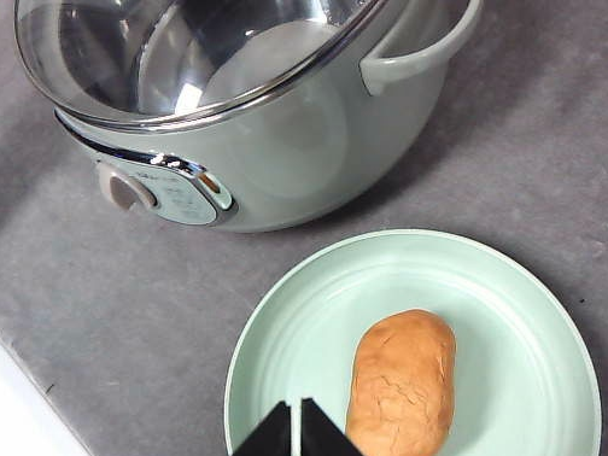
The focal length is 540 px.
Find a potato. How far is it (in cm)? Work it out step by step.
Location: (402, 404)
Endpoints: (351, 390), (452, 403)
Span in the image = √((452 - 351)² + (403 - 390)²) = 102 px
True span ≈ 4.9 cm
Distance = focal length · true span / span in the image = 540 · 4.9 / 102 = 25.9 cm
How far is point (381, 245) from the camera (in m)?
0.334
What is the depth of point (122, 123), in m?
0.273
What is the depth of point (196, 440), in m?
0.350
